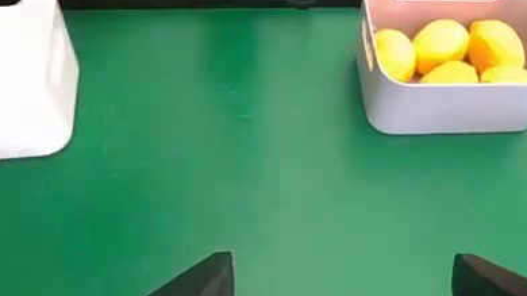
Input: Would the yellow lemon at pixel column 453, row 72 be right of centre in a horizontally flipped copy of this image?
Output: no
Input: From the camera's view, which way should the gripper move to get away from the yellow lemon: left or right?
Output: left
